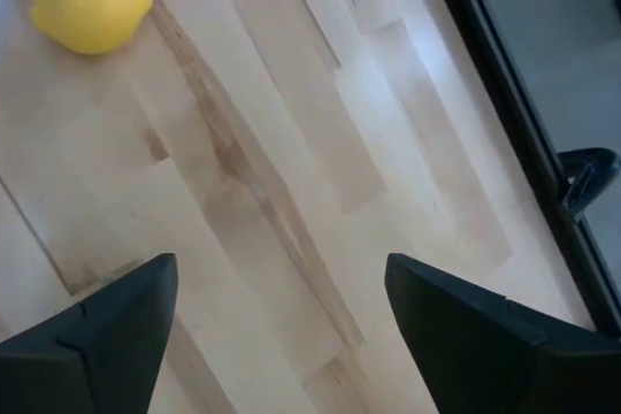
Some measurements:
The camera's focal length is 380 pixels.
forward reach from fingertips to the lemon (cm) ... 12
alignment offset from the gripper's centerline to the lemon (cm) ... 10 left, then 8 up
